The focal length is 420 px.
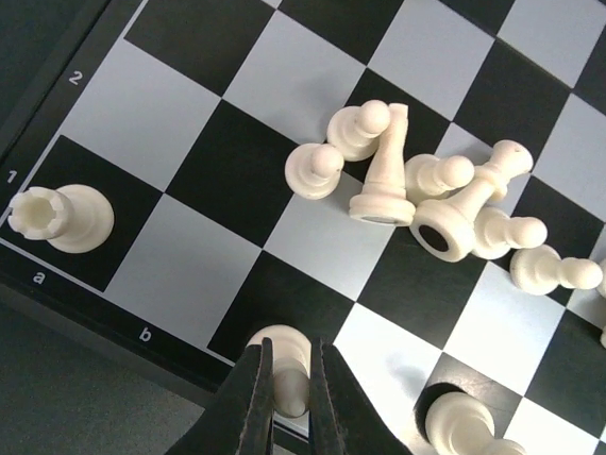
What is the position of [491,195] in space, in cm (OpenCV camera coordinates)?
(5.4, -0.9, 12.0)

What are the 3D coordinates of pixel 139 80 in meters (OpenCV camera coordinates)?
(-0.045, -0.041, 0.113)

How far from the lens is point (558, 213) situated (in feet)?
0.45

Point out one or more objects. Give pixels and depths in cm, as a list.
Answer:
- white rook (61,219): 8.5 cm

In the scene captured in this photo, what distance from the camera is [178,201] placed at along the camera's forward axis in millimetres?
114

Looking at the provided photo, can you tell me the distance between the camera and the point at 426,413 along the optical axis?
0.13m

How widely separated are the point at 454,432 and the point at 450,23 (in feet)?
0.40

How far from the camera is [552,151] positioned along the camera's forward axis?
0.445 feet

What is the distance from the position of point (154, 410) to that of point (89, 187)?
71 mm

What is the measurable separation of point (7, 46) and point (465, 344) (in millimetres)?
165

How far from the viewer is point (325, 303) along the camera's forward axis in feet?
0.40

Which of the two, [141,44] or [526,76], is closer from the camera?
[141,44]

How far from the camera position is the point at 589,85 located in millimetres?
139

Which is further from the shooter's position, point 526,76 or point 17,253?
point 526,76

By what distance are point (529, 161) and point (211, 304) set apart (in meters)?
0.10

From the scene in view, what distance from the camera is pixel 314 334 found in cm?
12.0

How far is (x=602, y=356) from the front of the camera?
13.8cm

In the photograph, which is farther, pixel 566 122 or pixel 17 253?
pixel 566 122
